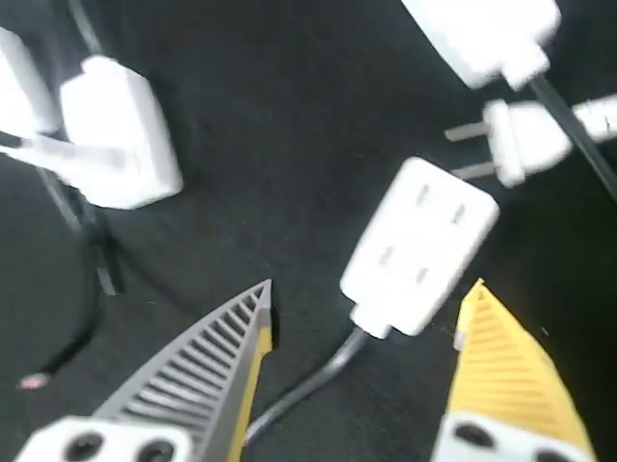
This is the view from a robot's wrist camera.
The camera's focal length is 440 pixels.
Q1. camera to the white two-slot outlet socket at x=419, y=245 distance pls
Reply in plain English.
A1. Along the camera's viewing axis, the white two-slot outlet socket at x=419, y=245 is 13.5 centimeters out.

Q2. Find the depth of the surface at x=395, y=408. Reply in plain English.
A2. From the viewpoint of this photo, the surface at x=395, y=408 is 15.6 centimeters away.

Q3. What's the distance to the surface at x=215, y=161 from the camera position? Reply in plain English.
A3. From where the picture was taken, the surface at x=215, y=161 is about 17.2 centimeters away.

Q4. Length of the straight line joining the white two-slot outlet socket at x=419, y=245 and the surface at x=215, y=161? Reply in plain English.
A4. The distance from the white two-slot outlet socket at x=419, y=245 to the surface at x=215, y=161 is 8.5 centimeters.

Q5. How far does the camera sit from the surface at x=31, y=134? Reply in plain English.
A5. Measured from the camera, the surface at x=31, y=134 is 18.4 centimeters away.

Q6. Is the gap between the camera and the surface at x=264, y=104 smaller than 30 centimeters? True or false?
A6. true

